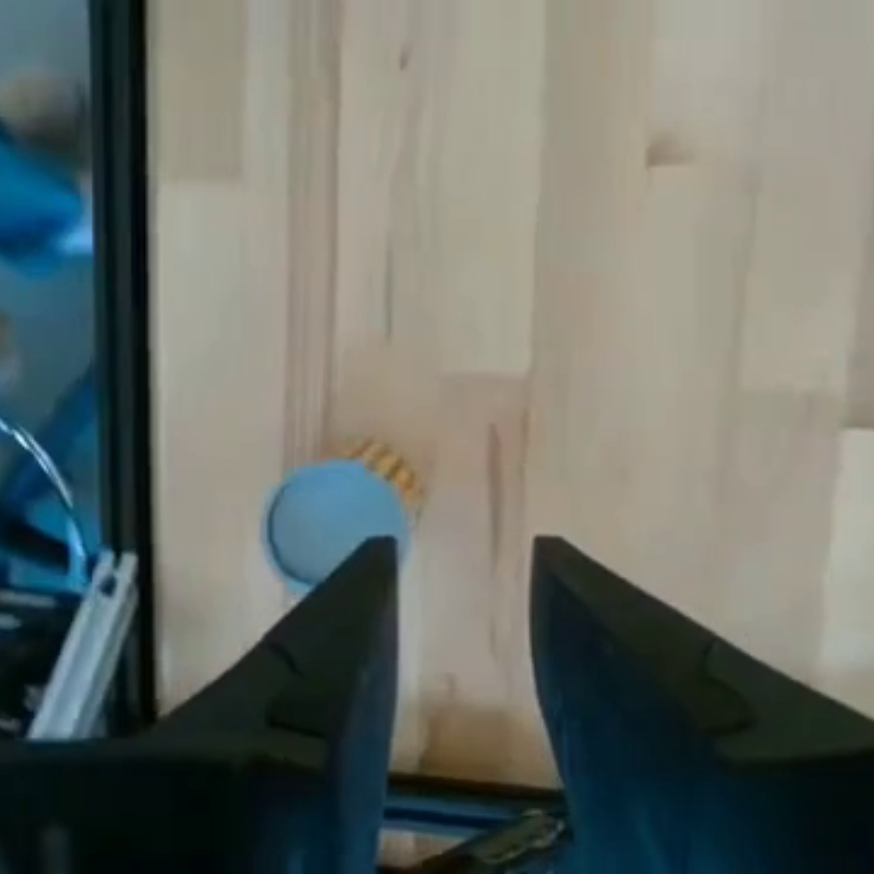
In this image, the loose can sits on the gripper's left.
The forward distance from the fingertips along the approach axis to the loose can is 21.6 cm.
